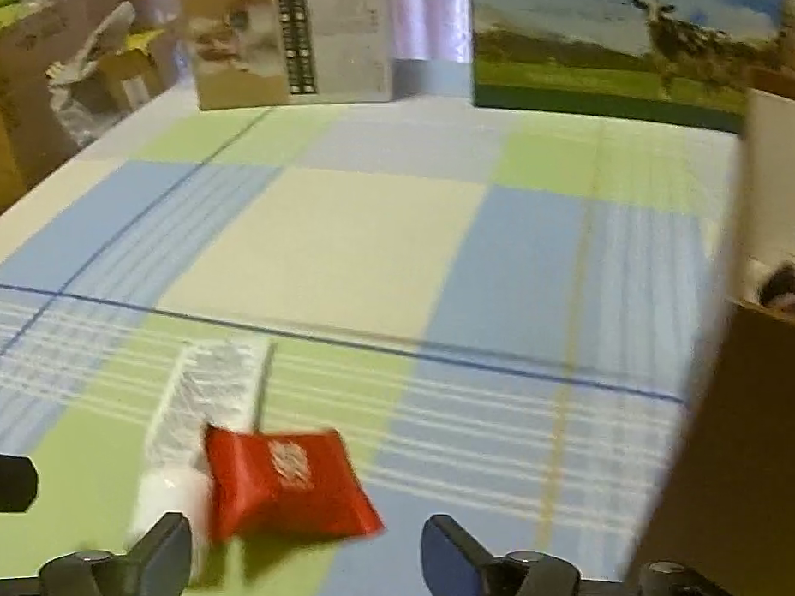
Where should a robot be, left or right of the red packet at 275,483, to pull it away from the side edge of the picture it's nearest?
Right
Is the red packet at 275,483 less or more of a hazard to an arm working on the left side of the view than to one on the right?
More
